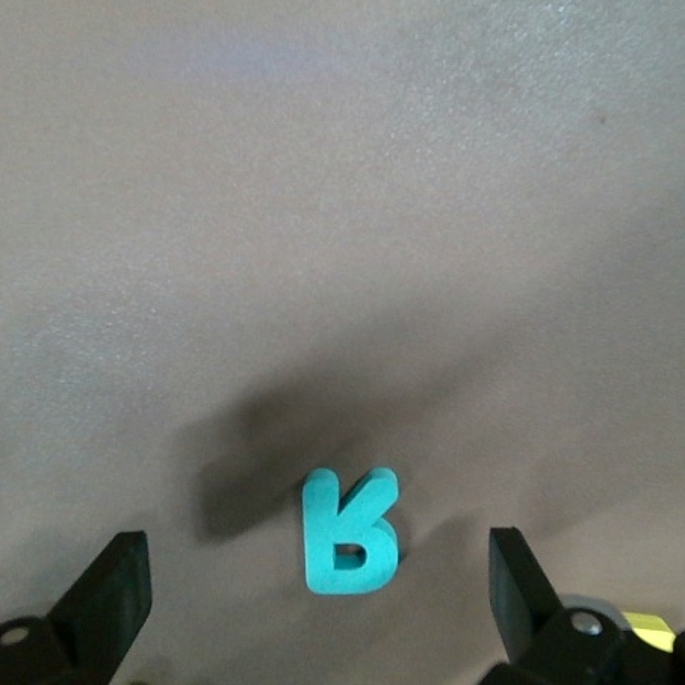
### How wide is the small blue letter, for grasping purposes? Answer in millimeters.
Something like 25 millimeters.

